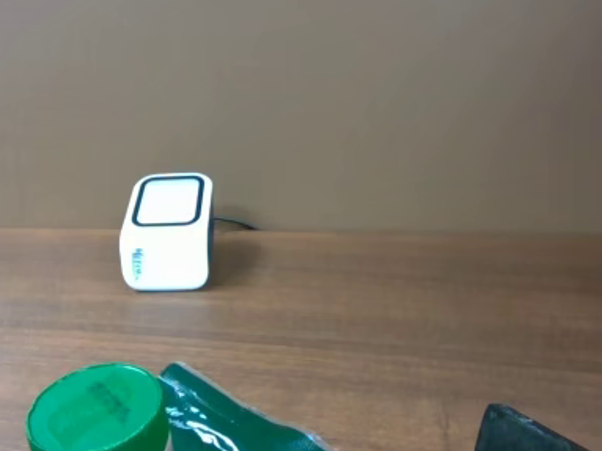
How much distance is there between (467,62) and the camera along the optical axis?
0.555m

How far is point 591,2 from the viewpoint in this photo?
1.733 feet

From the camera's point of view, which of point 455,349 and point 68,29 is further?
point 68,29

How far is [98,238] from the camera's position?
2.076ft

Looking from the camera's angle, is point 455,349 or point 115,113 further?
point 115,113

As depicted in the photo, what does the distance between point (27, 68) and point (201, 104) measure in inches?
8.61

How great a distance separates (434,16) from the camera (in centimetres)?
53.8

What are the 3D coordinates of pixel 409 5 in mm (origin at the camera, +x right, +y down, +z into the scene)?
(106, -220, 535)

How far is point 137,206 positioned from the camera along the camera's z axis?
1.723ft

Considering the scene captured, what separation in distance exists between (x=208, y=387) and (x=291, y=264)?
22.5 centimetres

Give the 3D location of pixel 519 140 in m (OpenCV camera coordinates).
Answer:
(0.232, -0.091, 0.586)

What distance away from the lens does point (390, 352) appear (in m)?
0.421

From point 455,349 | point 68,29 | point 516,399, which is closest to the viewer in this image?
point 516,399

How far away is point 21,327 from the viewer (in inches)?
17.50

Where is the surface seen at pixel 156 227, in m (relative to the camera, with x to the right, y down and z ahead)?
(-0.147, 0.002, 0.502)

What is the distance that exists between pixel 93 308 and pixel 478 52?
18.35 inches

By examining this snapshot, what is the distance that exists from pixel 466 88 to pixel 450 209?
5.43 inches

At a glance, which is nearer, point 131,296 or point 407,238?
point 131,296

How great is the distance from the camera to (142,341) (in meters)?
0.429

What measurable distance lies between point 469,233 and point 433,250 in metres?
0.066

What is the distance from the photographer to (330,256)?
22.68 inches

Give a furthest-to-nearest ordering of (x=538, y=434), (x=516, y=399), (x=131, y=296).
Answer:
(x=131, y=296), (x=516, y=399), (x=538, y=434)

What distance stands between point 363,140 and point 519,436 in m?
0.526
